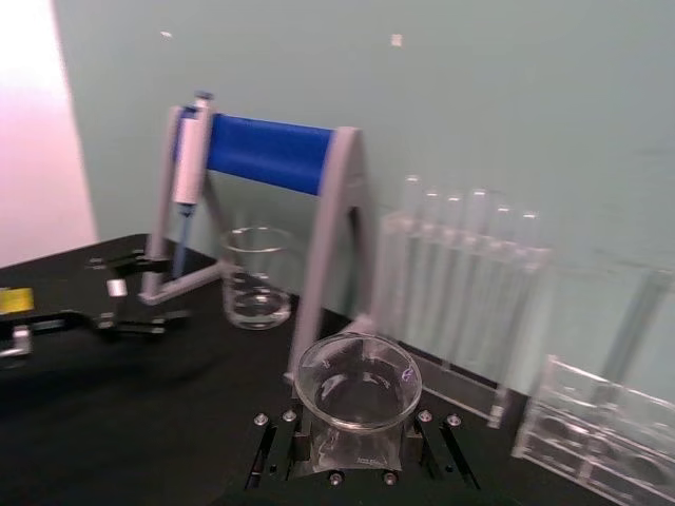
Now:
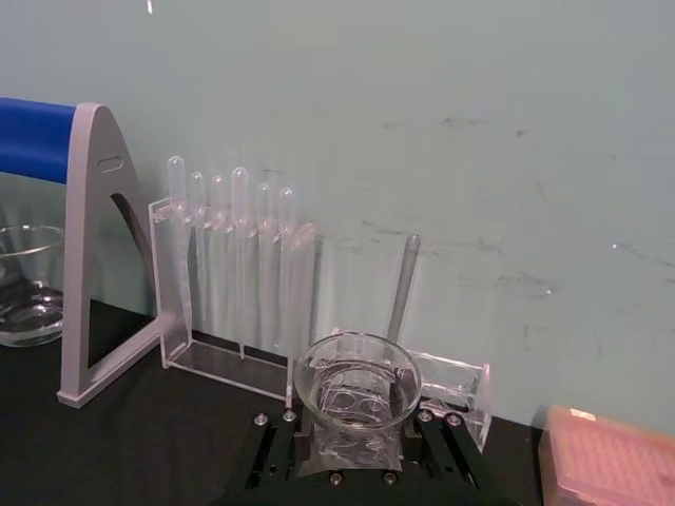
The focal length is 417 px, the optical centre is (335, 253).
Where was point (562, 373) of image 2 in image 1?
out of view
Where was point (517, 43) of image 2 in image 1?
out of view
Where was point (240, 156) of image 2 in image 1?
[467, 176]
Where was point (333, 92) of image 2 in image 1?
[585, 116]
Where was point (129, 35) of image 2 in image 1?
[372, 64]
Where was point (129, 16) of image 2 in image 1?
[375, 48]
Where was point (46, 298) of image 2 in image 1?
[265, 290]
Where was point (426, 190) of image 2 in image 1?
out of view
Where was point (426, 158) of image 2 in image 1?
out of view
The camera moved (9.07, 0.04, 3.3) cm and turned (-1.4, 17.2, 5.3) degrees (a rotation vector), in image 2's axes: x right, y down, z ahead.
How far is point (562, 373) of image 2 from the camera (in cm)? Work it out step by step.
Match in image 1: out of view, so can't triangulate
Depth by eye ≈ 39.0 cm
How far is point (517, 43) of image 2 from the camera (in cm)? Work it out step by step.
Match in image 1: out of view, so can't triangulate
Depth by eye ≈ 30.7 cm
